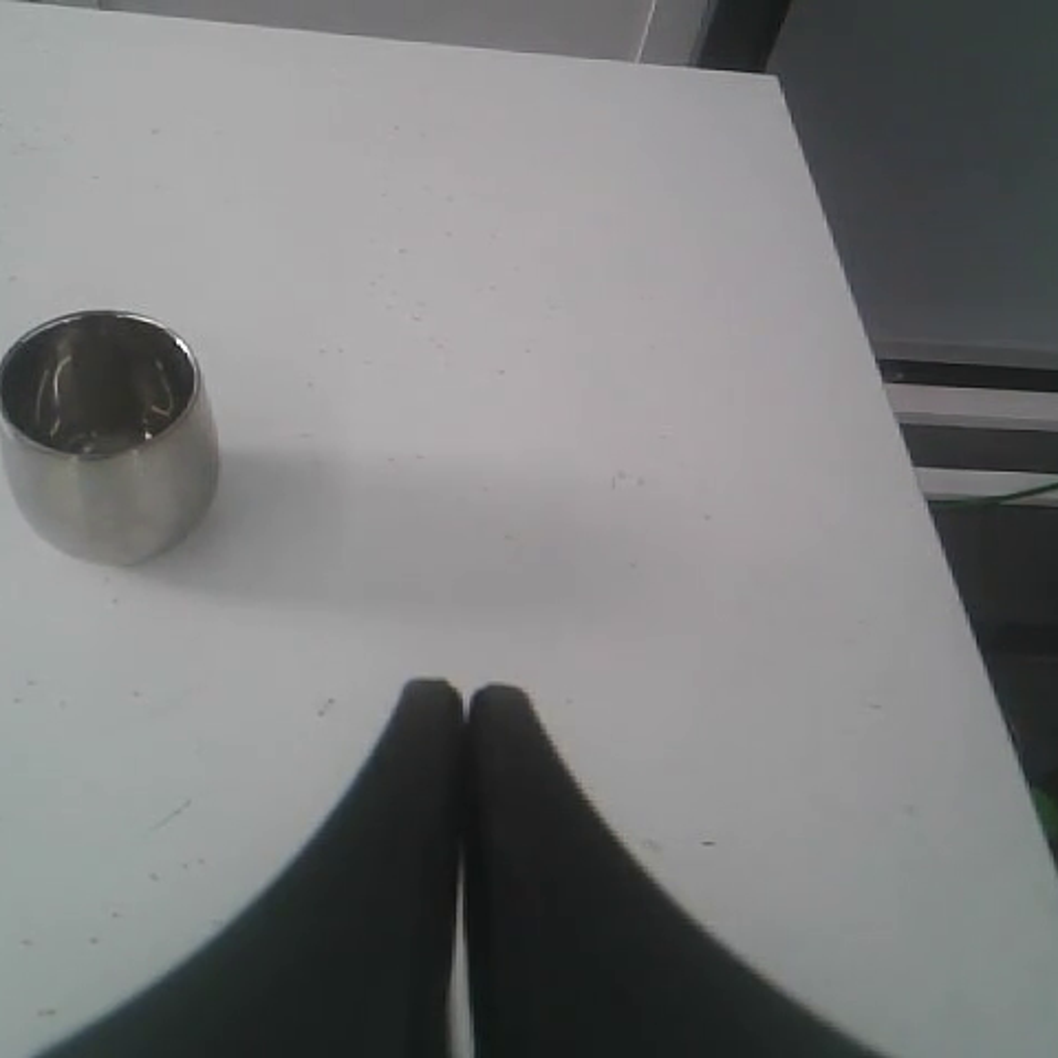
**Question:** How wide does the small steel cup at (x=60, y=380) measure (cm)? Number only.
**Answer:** 6.8

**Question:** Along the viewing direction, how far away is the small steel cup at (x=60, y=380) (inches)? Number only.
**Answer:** 15.6

